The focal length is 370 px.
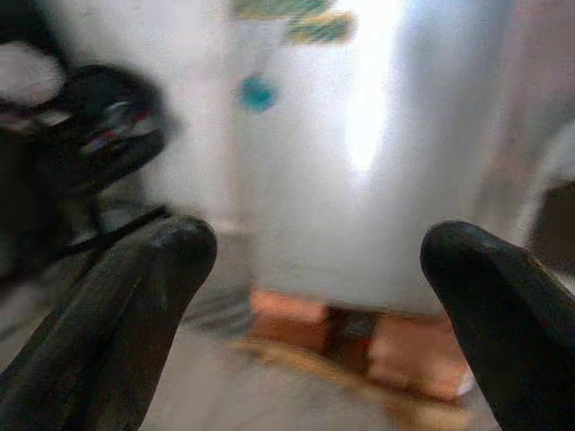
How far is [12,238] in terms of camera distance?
95.1 centimetres

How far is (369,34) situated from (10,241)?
3.306 feet

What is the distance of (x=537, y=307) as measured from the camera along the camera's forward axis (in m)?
0.063

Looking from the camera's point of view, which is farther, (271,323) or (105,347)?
(271,323)

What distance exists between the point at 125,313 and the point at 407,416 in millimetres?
943

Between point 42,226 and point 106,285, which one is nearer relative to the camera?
point 106,285

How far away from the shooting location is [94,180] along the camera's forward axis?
3.299 ft

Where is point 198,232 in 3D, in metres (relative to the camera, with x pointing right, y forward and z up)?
(-0.024, 0.094, -0.004)

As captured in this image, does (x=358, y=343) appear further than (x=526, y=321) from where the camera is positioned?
Yes

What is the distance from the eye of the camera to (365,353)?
0.925m

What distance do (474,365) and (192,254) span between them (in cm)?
7.2

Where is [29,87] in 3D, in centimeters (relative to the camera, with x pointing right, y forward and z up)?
(-72.2, 100.7, 35.3)

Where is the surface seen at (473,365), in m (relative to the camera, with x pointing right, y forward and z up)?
(0.043, 0.085, -0.035)

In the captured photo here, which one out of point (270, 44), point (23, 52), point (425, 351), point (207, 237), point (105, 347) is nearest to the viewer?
point (105, 347)

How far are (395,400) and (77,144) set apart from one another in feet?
3.448

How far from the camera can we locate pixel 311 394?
901mm

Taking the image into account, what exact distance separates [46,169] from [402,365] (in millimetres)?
990

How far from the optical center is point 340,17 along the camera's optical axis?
566mm

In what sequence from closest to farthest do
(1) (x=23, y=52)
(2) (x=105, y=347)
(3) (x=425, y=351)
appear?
(2) (x=105, y=347), (3) (x=425, y=351), (1) (x=23, y=52)

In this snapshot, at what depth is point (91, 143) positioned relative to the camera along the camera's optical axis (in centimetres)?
104.0

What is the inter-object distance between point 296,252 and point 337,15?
51.2 cm

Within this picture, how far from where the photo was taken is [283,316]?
1003mm

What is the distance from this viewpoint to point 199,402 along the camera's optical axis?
0.895 meters
